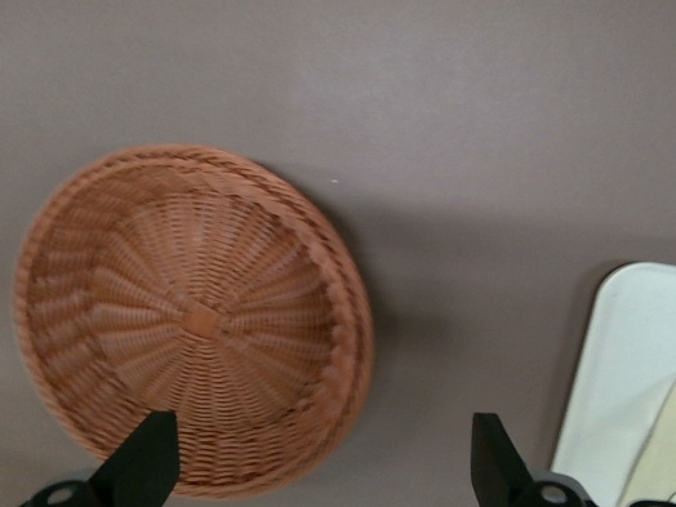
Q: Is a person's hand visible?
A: No, none in view.
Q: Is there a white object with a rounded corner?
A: Yes, one is partly in view at the right edge.
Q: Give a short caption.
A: Round wicker basket on a grey surface
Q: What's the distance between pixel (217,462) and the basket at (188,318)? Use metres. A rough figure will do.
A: Best guess: 0.13 m.
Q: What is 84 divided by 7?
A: 84 divided by 7 is 12.
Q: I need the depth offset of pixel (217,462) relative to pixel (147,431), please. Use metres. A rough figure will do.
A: By about 0.31 m.
